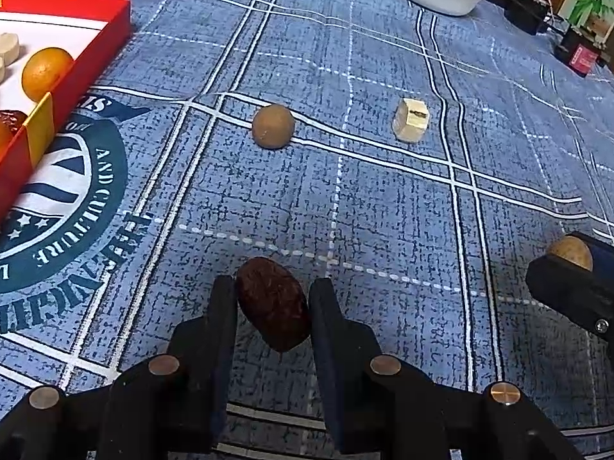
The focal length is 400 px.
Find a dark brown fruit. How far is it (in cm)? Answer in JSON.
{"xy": [270, 297], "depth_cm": 11.3}
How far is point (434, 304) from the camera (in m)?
0.16
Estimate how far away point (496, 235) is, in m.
0.19
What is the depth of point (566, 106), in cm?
31.7
